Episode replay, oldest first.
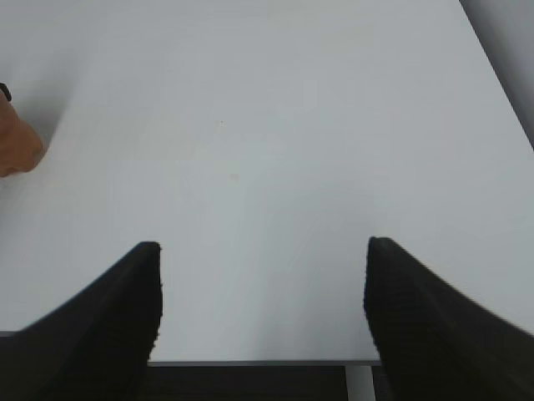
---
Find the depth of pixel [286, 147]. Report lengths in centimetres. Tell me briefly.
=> The z-distance from the camera to pixel [286, 147] is 46.8 cm.
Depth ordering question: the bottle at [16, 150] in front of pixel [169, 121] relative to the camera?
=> Yes
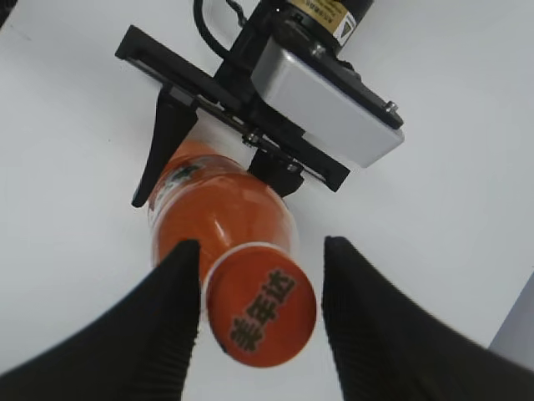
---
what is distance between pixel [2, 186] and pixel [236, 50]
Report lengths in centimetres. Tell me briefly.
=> The straight-line distance between pixel [2, 186] and pixel [236, 50] is 20.4 cm.
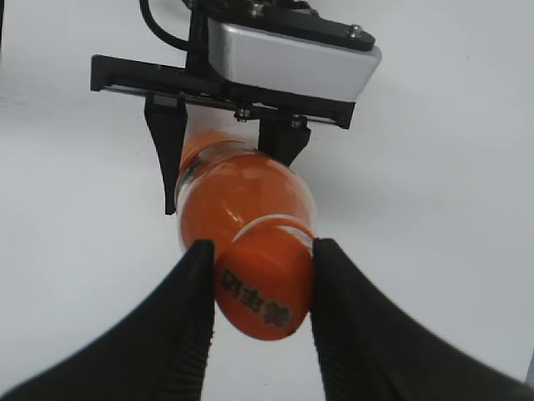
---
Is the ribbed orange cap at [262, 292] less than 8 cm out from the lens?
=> No
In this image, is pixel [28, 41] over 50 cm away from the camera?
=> No
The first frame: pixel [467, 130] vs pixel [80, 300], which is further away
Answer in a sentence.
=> Seen from the camera, of pixel [467, 130] and pixel [80, 300] the further one is pixel [467, 130].
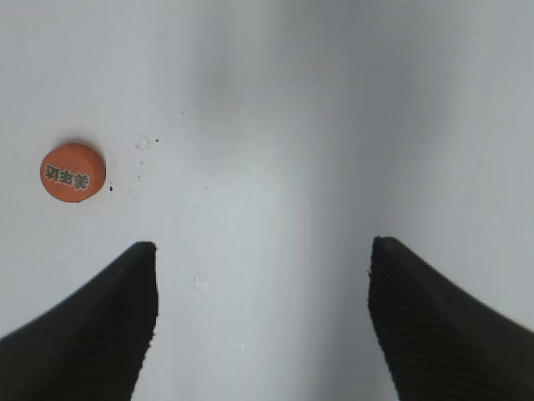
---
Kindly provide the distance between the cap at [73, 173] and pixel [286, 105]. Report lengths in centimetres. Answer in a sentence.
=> A string stretched from the cap at [73, 173] to pixel [286, 105] would measure 10.6 cm.
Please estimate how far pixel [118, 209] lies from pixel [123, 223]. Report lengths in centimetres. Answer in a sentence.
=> Pixel [123, 223] lies at a distance from pixel [118, 209] of about 0.8 cm.
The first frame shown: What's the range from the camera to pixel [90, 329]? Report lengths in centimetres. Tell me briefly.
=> Pixel [90, 329] appears at a camera distance of 7.6 cm.
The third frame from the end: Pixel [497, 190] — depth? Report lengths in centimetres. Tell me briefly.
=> The distance from the camera to pixel [497, 190] is 43.3 cm.
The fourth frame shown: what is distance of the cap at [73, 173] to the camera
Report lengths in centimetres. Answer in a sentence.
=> Measured from the camera, the cap at [73, 173] is 19.5 cm away.
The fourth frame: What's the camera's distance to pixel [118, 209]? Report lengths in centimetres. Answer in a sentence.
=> From the look of it, pixel [118, 209] is 21.2 cm from the camera.
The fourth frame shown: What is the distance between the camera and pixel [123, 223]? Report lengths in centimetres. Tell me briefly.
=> The scene depth at pixel [123, 223] is 21.5 cm.
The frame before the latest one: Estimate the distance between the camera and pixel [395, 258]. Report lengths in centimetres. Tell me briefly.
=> The camera sees pixel [395, 258] at a depth of 40.2 cm.
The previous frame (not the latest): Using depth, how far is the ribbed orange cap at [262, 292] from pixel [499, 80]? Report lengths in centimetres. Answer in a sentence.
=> Pixel [499, 80] lies at a distance from the ribbed orange cap at [262, 292] of about 39.2 cm.
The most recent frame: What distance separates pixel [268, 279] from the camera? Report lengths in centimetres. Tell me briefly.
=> The depth of pixel [268, 279] is 21.9 cm.
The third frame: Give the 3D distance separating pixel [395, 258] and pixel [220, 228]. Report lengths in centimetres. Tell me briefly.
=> Going straight from pixel [395, 258] to pixel [220, 228] covers 30.1 cm.
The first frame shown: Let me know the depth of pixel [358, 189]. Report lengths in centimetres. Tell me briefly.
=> Along the camera's viewing axis, pixel [358, 189] is 42.5 cm out.
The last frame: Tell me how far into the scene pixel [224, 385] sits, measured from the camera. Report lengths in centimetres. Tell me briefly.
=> Pixel [224, 385] appears at a camera distance of 23.9 cm.
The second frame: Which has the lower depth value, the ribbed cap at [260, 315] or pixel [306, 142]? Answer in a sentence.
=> The nearer to the camera, of the ribbed cap at [260, 315] and pixel [306, 142], is the ribbed cap at [260, 315].
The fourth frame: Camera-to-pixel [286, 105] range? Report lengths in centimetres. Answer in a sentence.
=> The estimated depth of pixel [286, 105] from the camera is 19.4 cm.
